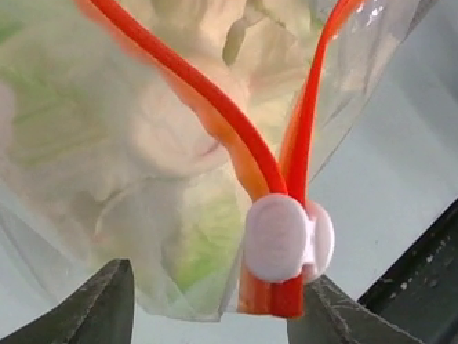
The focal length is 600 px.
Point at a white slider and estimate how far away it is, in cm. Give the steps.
Position in the image: (289, 238)
Edge pixels: (243, 238), (333, 238)
Size in the image = 333 − 243 = 90 px
Real size ≈ 1.8 cm
Distance from the camera = focal length × real size / size in the image = 600 × 1.8 / 90 = 12.0 cm
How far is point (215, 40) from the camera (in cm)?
15.3
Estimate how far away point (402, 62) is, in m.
0.468
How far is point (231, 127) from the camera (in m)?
0.121
